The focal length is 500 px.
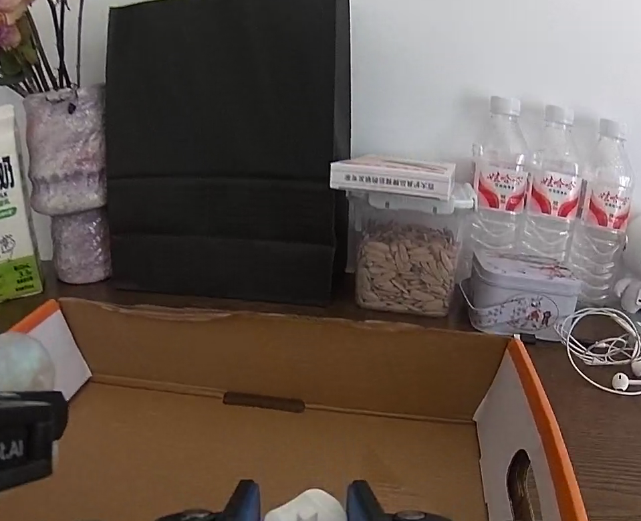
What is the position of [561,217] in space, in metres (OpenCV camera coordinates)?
(0.259, -0.057, 0.495)

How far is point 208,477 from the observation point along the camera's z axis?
0.868 ft

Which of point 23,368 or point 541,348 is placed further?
point 541,348

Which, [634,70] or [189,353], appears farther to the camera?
[634,70]

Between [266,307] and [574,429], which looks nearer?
[574,429]

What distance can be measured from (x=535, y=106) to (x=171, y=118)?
38.8 cm

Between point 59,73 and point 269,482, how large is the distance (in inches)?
18.70

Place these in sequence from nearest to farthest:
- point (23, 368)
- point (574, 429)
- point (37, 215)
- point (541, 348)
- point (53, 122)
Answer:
point (23, 368) → point (574, 429) → point (541, 348) → point (53, 122) → point (37, 215)

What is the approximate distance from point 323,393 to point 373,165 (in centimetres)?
19.3

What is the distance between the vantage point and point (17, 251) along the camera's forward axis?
0.515 meters

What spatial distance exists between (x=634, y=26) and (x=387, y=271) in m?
0.429

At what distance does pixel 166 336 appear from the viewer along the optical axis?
1.099ft

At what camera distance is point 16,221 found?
0.506 meters

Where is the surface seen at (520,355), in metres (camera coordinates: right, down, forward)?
(0.118, 0.051, 0.273)

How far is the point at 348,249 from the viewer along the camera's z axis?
0.531 meters

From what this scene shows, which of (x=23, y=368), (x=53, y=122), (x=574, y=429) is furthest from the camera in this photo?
(x=53, y=122)

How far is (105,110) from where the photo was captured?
0.492 meters

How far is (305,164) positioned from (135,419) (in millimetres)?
275

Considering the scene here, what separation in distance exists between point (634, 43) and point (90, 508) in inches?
26.76

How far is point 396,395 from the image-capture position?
1.054ft

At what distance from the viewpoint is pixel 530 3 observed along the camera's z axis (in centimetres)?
47.5

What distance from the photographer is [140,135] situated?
0.496 m

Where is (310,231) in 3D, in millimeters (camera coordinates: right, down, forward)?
(-10, -29, 487)
